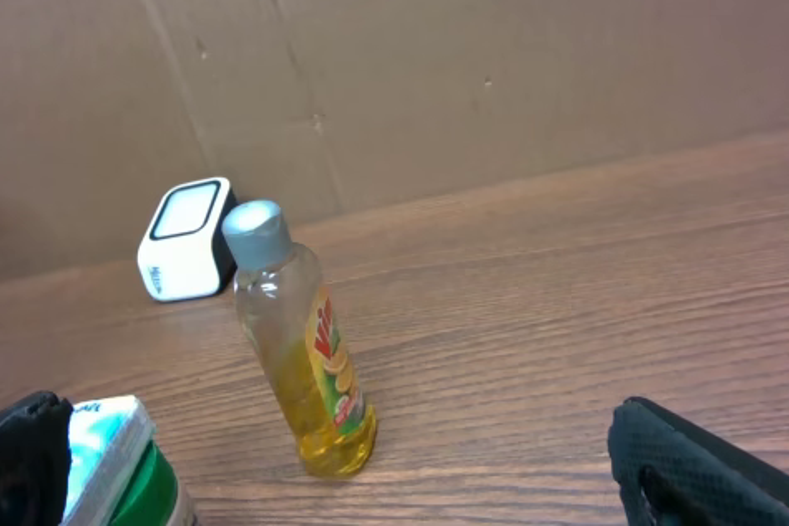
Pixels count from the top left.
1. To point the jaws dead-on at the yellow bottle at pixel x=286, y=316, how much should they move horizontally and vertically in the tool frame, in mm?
left: 36 millimetres; down: 87 millimetres
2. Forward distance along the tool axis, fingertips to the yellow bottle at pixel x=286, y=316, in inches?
6.4 inches
